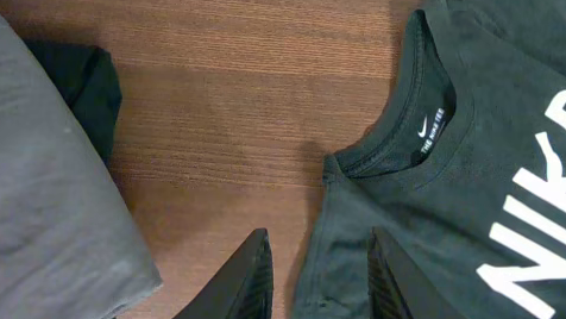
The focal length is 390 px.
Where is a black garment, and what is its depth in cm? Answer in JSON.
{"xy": [77, 64], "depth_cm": 30.6}
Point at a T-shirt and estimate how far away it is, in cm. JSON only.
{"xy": [524, 168], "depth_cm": 36.1}
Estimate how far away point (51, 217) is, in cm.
25.5
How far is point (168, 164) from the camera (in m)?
0.346
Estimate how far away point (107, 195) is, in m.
0.270
